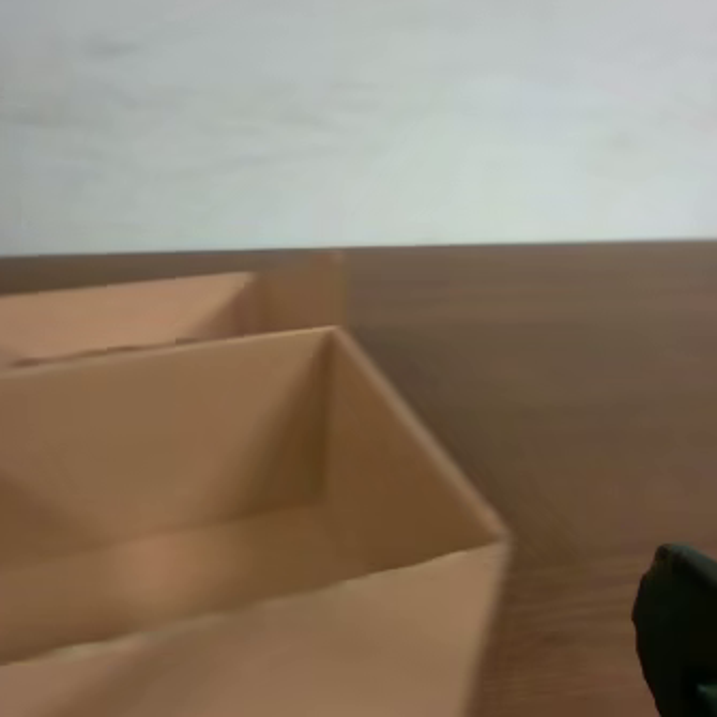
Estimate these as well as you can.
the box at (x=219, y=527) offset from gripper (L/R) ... Left by 4.6 cm.
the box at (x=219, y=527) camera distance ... 33.5 cm.
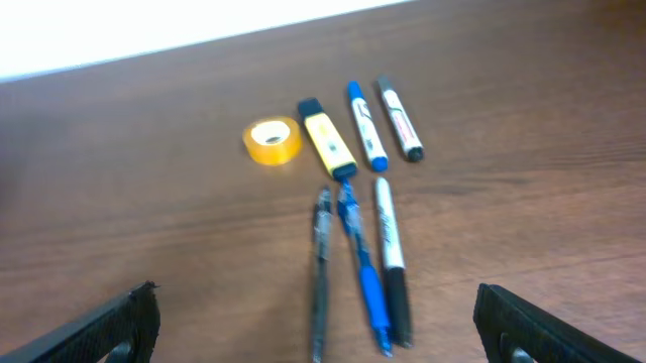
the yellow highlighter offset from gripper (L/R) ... Right by 1.1 cm.
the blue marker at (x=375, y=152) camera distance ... 29.5 cm.
